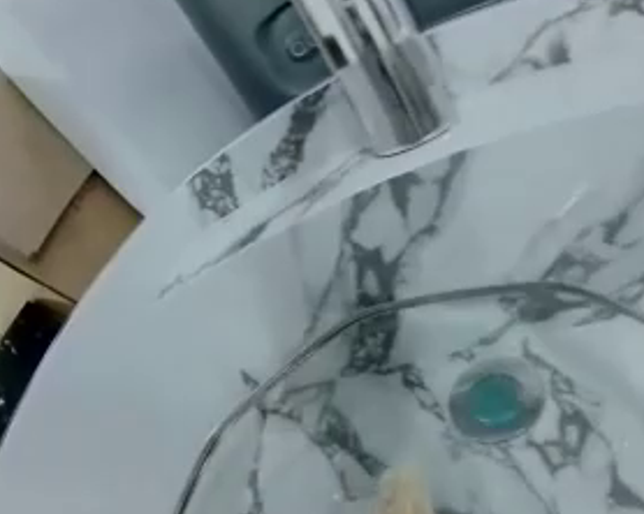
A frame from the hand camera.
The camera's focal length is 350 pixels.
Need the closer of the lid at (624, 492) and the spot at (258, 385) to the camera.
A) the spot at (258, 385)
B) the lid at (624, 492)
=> B) the lid at (624, 492)
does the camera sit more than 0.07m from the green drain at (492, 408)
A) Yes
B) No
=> A) Yes
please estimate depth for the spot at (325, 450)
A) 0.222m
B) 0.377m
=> A) 0.222m
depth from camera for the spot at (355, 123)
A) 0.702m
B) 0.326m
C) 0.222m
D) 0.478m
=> C) 0.222m
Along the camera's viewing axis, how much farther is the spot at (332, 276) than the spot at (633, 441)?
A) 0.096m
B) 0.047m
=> A) 0.096m
